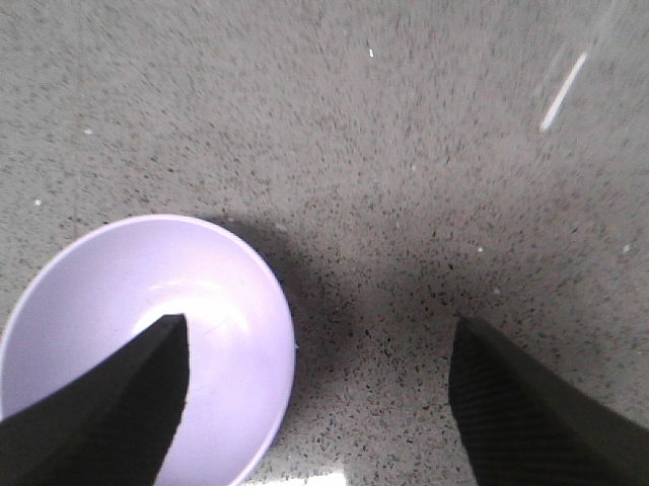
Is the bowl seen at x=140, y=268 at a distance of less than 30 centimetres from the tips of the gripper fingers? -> Yep
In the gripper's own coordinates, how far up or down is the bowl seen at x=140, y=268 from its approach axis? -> 4.1 centimetres down
